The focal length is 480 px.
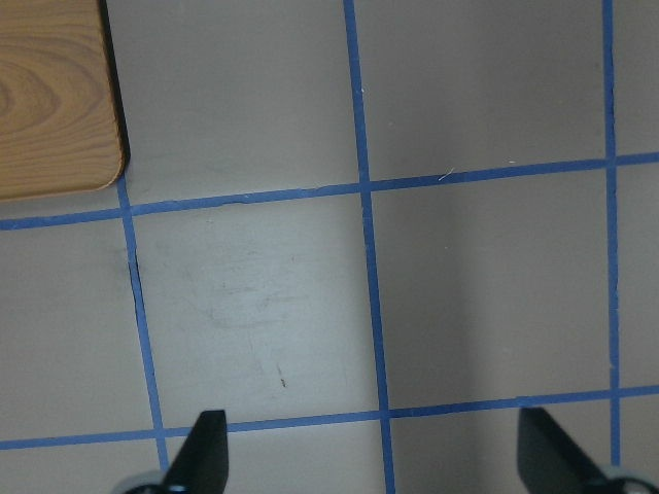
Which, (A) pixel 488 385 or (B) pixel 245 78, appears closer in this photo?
(B) pixel 245 78

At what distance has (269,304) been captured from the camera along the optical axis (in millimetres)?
488

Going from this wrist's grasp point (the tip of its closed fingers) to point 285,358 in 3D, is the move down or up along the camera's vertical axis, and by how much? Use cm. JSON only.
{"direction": "down", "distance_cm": 5.9}

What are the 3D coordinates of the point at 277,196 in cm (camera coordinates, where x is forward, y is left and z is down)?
(47.3, 5.6, -5.0)

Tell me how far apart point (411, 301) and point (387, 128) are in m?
0.174

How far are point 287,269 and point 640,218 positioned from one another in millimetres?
355

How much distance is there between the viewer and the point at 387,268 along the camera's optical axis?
0.481 metres

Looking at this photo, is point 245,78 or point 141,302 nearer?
point 245,78

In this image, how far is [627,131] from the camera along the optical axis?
45.9 centimetres

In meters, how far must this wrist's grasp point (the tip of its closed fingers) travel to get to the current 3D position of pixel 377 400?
0.356

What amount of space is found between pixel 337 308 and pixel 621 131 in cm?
32.7

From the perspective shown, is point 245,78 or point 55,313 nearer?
point 245,78

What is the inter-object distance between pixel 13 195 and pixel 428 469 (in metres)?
0.513

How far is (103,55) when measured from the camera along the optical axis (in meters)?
0.454

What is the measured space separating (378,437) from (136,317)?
28.3cm

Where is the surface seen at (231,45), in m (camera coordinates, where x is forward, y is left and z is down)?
(0.454, 0.098, -0.191)

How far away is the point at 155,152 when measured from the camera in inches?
18.45

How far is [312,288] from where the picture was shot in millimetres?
485

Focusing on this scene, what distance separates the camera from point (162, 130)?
46.6 centimetres

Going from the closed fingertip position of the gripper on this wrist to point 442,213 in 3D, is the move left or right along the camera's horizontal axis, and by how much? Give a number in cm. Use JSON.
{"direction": "right", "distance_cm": 9.5}

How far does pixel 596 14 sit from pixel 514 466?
461mm

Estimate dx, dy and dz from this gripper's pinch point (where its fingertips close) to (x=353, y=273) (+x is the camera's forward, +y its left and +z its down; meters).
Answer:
(0.322, -0.008, -0.031)

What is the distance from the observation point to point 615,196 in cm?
46.8

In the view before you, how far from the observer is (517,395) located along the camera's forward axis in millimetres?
497

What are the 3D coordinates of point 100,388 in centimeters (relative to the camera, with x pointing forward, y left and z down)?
(50.2, 24.7, 15.0)
